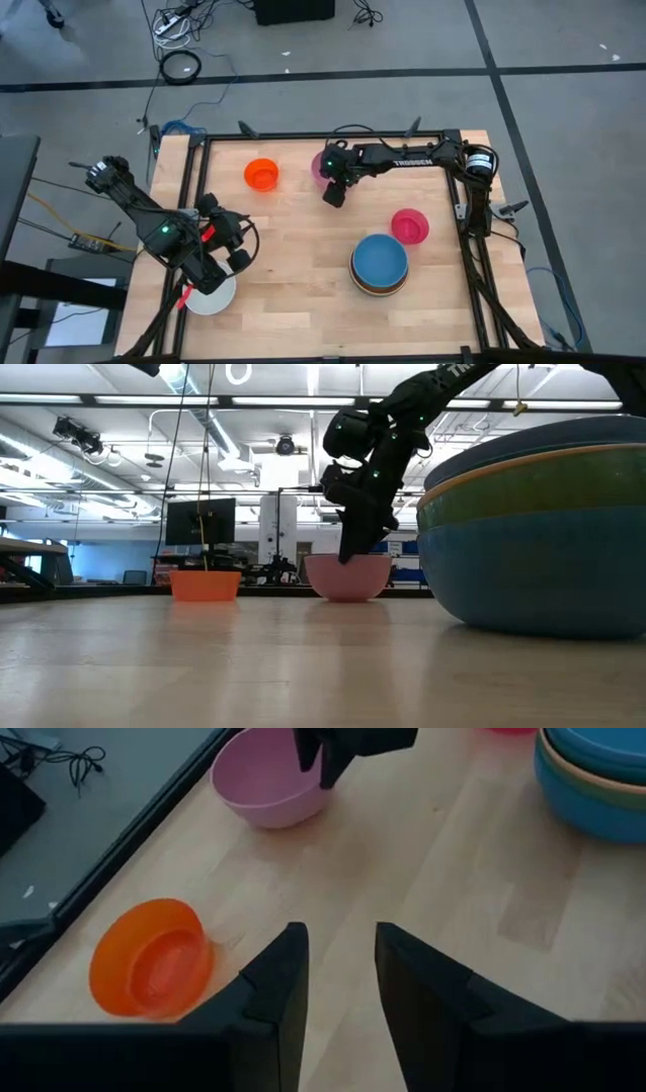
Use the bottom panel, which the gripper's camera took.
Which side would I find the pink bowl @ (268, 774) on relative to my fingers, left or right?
left
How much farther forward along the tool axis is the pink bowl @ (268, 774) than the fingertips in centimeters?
41.9 centimetres
